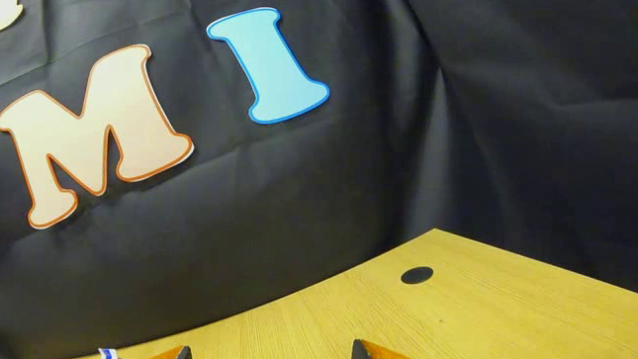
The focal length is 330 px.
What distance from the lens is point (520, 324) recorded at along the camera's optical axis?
0.826 feet

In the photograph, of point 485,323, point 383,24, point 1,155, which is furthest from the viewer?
point 383,24

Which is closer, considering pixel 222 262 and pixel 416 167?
pixel 222 262

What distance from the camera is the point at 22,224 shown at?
412mm

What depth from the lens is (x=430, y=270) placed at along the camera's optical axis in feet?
1.450

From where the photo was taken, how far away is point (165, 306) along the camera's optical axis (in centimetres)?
50.3

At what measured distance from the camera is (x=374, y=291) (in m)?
0.446

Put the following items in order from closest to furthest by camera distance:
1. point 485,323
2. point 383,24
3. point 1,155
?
point 485,323 → point 1,155 → point 383,24

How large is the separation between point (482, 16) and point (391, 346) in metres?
0.717

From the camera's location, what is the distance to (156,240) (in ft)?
1.659

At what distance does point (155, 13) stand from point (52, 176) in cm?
44.1

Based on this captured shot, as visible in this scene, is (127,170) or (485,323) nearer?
(485,323)

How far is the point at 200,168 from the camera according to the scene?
21.25 inches

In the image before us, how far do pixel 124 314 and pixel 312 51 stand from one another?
27.80 inches

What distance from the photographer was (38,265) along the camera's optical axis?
1.379 ft

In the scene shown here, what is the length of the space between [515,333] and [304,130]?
1.643 ft

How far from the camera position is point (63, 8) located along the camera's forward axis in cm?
44.8

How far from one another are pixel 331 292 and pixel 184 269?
0.269 meters

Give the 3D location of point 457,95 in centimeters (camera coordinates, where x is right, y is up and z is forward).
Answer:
(32.9, 22.8, 67.5)

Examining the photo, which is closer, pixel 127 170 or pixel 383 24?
pixel 127 170

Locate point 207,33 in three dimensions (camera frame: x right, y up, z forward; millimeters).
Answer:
(-211, 350, 563)

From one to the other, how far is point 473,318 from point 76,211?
0.657 m

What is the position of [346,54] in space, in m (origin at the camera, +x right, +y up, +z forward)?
(0.068, 0.300, 0.629)
